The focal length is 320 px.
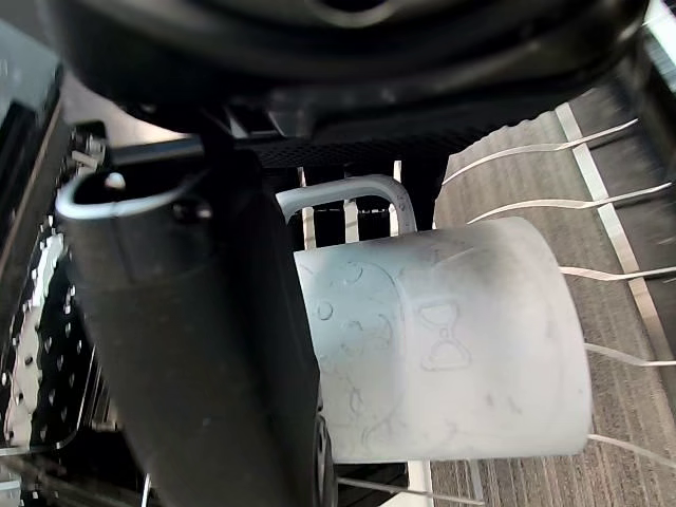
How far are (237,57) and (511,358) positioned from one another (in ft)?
0.300

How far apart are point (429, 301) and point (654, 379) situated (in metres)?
0.646

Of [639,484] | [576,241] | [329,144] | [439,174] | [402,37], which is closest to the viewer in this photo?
[402,37]

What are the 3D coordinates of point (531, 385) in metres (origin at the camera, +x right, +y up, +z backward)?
(0.049, -0.033, -0.083)

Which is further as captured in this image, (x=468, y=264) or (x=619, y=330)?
(x=619, y=330)

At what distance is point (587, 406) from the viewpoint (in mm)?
82

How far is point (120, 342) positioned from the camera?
4.9cm

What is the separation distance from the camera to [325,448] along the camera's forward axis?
8.1cm

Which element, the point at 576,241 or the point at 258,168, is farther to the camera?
the point at 576,241

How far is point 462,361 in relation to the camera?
0.087 metres

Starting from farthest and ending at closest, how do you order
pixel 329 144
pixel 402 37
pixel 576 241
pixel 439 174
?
pixel 576 241 → pixel 439 174 → pixel 329 144 → pixel 402 37

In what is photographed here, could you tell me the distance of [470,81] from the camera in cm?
5.2

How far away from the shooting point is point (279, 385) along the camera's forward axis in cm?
6.1

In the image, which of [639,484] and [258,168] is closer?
[258,168]

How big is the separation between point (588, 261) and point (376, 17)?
28.60 inches

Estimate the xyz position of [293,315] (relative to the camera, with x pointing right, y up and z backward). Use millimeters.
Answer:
(-11, -12, -69)

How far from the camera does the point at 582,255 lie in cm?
61.3

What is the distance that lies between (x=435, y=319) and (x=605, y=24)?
0.069 m

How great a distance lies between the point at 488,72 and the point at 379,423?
0.278ft

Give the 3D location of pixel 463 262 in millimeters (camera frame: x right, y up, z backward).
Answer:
(36, -1, -95)

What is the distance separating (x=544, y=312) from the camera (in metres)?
0.086

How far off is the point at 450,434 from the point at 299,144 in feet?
0.284

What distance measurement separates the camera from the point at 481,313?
0.292 ft
